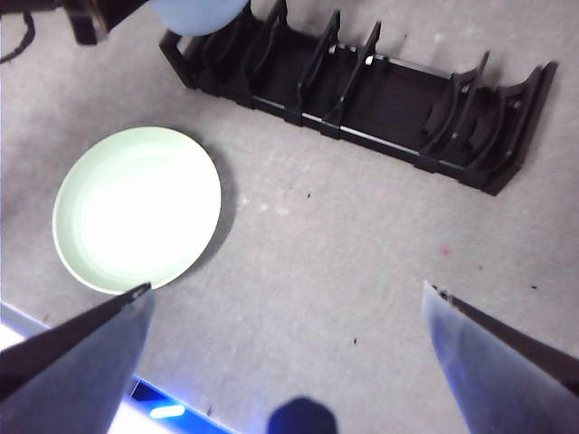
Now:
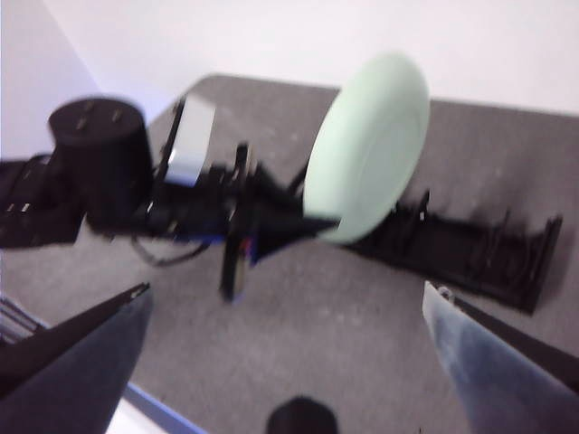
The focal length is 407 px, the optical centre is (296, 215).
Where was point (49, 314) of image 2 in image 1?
out of view
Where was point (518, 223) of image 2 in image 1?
[493, 68]
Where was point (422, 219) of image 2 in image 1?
[368, 64]
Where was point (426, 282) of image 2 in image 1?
[370, 156]
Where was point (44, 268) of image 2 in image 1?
out of view
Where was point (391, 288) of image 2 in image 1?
[325, 167]
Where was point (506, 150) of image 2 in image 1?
out of view
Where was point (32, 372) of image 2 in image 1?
on the gripper
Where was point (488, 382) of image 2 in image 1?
on the gripper
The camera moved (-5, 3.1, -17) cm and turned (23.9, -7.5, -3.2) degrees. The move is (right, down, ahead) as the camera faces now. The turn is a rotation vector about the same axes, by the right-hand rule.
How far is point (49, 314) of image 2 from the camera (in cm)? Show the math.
In image 1: out of view, so can't triangulate
Estimated depth ≈ 72.5 cm
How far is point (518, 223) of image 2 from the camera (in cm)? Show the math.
In image 1: (493, 68)
Lens distortion: small
Corrected for the turn = (493, 68) rotated by (-23.9, 7.5, 3.2) degrees = (554, 253)
Disparity in x = 554 − 518 = 36 px
Pixels from centre = 554 − 296 = 258 px
Depth = (focal length × move right − pixels from centre × move ahead) ÷ disparity = (407 × (-5) − 258 × (-17)) ÷ 36 = (-2035 − (-4386)) ÷ 36 = 2351 ÷ 36 = 65.3 cm
